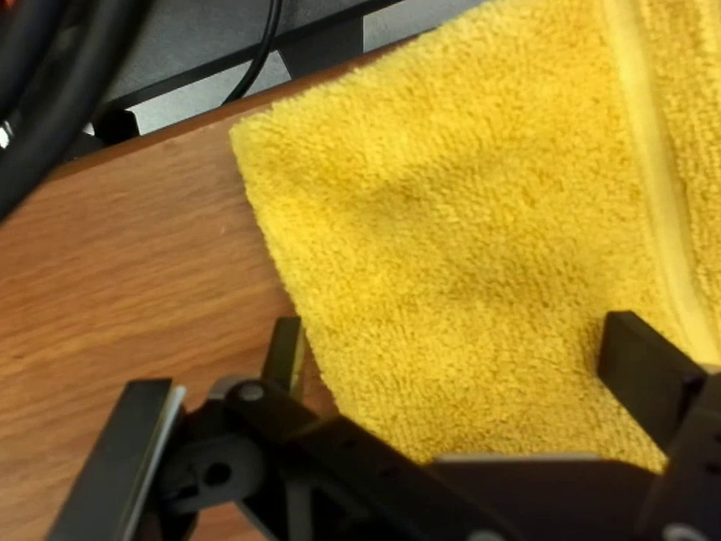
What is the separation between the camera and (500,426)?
0.564 ft

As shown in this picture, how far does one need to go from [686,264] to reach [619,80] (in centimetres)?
5.9

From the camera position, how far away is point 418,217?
0.168 meters

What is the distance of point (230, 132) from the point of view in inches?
6.98

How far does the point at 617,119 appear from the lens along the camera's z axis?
0.542 feet

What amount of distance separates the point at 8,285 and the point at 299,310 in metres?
0.102

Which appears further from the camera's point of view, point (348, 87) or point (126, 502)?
point (348, 87)

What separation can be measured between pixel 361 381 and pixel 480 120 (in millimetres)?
86

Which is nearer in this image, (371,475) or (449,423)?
(371,475)

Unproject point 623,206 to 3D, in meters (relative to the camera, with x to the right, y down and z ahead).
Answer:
(0.080, -0.019, 0.167)

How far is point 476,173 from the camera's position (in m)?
0.165

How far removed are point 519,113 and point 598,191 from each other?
0.111 ft

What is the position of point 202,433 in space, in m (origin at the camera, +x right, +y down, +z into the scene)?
(-0.032, 0.033, 0.111)

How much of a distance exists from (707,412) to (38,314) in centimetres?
19.5

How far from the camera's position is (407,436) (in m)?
0.172

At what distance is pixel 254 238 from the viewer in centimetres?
18.2

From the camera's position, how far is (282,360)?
131 millimetres

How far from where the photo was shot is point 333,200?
0.169 metres

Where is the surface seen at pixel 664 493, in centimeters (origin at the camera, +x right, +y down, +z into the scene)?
(4.2, 3.1, 7.6)

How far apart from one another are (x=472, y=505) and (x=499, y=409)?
0.330 ft

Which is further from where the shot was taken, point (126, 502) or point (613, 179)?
point (613, 179)
